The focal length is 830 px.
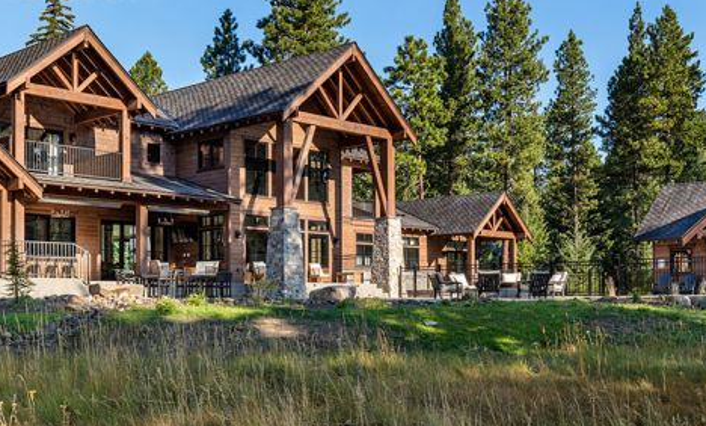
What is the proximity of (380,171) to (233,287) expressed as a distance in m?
7.85

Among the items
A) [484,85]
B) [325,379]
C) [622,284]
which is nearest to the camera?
[325,379]

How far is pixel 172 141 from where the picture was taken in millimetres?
29970

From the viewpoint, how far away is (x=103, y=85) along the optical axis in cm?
2609

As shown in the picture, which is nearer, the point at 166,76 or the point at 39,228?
the point at 39,228

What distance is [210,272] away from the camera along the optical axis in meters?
26.4

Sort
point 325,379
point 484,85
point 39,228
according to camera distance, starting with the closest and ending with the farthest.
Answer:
point 325,379 < point 39,228 < point 484,85

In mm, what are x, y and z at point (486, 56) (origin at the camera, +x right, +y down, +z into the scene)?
(7606, -8962, 48227)

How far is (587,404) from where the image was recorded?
24.9 feet

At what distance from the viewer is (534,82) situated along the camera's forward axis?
48.3 meters

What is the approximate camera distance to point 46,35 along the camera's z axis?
2027 inches

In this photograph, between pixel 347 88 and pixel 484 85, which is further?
pixel 484 85

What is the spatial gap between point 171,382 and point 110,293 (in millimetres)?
11984

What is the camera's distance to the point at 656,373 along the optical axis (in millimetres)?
8957

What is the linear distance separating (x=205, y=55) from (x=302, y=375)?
50715 millimetres

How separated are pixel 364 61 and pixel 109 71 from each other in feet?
28.9

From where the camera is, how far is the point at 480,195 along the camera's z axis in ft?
130

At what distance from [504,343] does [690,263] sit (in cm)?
2685

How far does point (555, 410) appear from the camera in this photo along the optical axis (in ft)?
24.0

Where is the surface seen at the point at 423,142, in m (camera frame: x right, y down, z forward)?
(3.67, -3.71, 44.16)

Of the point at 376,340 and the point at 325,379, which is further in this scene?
the point at 376,340

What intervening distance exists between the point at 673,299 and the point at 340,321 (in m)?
12.2

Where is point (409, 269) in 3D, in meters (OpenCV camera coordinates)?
(2.25, 2.28, 33.60)
